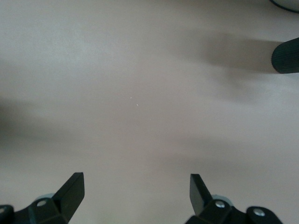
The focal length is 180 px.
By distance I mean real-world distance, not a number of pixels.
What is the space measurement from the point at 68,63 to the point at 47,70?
71mm

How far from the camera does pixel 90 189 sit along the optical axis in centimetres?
61.3

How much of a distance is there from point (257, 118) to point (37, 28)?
2.419ft

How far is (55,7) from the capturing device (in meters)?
0.526

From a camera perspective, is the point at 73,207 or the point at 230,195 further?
the point at 230,195

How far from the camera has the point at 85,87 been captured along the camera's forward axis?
0.562m

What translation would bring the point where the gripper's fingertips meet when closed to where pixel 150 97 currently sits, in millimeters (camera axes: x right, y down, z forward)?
(11, -107, 406)

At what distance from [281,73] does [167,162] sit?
0.454 metres

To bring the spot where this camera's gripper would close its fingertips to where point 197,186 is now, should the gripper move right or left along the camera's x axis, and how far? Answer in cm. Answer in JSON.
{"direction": "right", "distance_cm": 4.3}

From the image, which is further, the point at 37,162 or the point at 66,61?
the point at 37,162

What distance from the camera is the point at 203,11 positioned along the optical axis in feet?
1.757

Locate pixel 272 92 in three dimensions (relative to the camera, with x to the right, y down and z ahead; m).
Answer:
(0.389, -0.066, 0.574)

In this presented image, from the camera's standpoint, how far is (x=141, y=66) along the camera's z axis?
1.822ft

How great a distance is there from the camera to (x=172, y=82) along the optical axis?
22.22 inches

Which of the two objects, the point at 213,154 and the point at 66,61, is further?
the point at 213,154

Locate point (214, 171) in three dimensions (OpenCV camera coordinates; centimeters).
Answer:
(21.7, 20.0, 61.0)

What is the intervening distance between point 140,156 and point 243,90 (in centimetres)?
39.4

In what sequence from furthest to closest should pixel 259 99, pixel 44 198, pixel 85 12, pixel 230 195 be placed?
pixel 230 195
pixel 259 99
pixel 85 12
pixel 44 198

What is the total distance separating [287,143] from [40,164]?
82.7cm

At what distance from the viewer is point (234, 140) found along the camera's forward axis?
1.954ft

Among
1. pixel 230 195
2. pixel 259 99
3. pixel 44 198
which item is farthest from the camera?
pixel 230 195

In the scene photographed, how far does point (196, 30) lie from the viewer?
0.543 meters

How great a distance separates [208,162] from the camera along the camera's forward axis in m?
0.605

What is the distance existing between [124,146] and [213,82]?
35.1 centimetres

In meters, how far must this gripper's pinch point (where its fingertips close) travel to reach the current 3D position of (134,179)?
0.478

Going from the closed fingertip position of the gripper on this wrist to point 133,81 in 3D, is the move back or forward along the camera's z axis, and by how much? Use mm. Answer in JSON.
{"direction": "forward", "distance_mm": 398}

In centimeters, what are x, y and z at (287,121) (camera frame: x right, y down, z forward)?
(44.9, 2.8, 58.9)
